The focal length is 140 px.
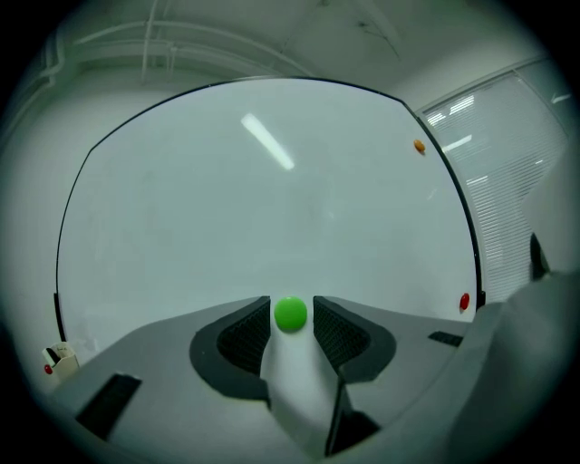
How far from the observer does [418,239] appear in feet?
0.476

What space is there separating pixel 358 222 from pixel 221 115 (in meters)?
0.275

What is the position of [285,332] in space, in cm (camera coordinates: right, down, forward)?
(-0.7, 9.7, 11.3)

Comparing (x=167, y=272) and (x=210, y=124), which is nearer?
(x=167, y=272)

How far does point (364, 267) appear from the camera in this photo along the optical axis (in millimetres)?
133

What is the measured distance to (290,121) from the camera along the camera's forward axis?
0.179 metres

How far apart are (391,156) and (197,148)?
0.300 metres

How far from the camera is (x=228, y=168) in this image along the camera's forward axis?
0.152m

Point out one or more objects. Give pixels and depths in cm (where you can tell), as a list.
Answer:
- whiteboard [273, 199]: 14.4 cm
- round green magnet [291, 314]: 11.5 cm
- red magnet [465, 301]

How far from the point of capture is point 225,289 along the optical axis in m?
0.119

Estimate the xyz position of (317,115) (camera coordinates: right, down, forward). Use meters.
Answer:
(0.043, -0.194, 0.188)

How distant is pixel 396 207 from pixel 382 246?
0.204 ft

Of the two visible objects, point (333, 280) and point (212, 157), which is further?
point (212, 157)

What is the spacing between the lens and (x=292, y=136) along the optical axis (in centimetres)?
17.0

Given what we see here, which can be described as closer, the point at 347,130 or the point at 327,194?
the point at 327,194

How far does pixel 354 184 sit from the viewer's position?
0.514 feet

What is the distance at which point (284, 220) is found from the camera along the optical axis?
14.0 cm

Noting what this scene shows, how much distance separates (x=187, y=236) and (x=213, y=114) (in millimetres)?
220
